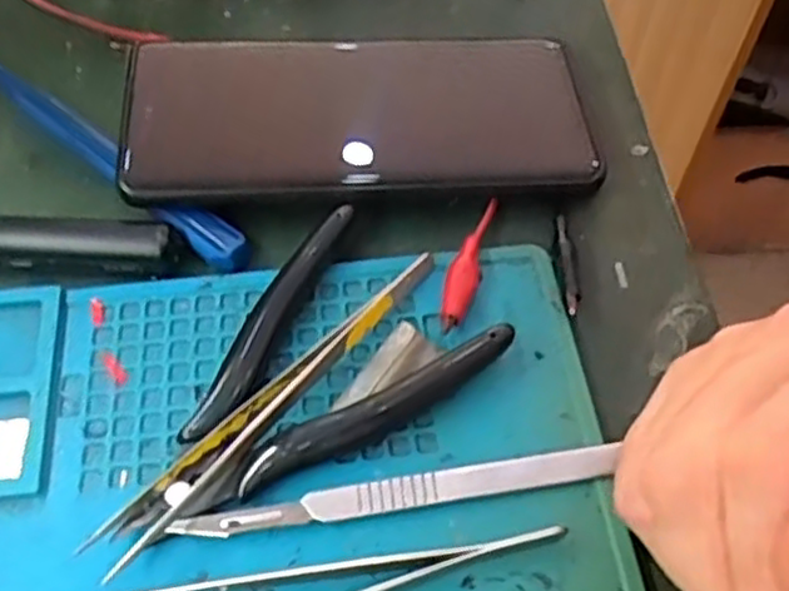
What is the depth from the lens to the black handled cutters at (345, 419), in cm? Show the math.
Opposite edges: (118, 529), (511, 325)
True span across the line of sight: about 13.1 cm
Apparent span = sqrt((511 - 118)^2 + (529 - 325)^2) = 443 px
Focal length: about 840 px
Distance = focal length * true span / apparent span = 840 * 13.1 / 443 = 24.8 cm
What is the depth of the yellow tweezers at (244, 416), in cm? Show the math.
Opposite edges: (120, 530), (423, 253)
True span across the line of sight: about 12.1 cm
Apparent span = sqrt((423 - 120)^2 + (530 - 253)^2) = 411 px
Distance = focal length * true span / apparent span = 840 * 12.1 / 411 = 24.7 cm
